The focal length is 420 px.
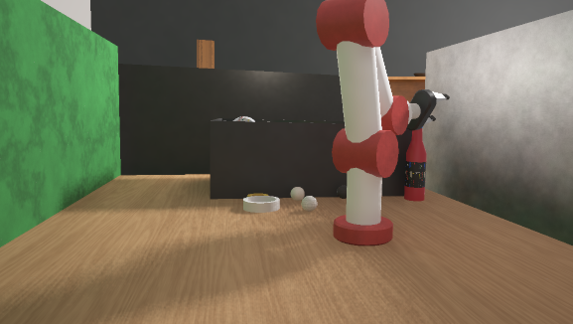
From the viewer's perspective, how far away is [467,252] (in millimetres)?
733

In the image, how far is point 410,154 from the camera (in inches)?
46.45

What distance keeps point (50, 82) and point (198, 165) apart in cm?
80.1

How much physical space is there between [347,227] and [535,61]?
77.7cm

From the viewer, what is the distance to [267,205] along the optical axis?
1049mm

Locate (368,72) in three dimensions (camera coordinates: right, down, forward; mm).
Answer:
(149, -162, 737)

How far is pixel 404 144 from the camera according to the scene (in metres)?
1.240

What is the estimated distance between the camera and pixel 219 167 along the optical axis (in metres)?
1.200

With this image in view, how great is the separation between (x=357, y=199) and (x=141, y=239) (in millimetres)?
419

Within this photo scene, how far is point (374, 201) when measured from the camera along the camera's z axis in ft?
2.607

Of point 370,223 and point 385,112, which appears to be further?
point 385,112

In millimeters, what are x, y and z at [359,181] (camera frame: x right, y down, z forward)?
(142, 37, 790)

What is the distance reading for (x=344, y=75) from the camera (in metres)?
0.751

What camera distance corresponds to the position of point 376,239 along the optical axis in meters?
0.776

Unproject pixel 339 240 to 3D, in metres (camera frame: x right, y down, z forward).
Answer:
(0.103, 0.152, 0.804)

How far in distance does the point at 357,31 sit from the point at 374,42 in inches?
1.56

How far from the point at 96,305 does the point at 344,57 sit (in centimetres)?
53.1

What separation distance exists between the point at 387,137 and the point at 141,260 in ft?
1.571

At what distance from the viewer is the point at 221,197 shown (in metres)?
1.210
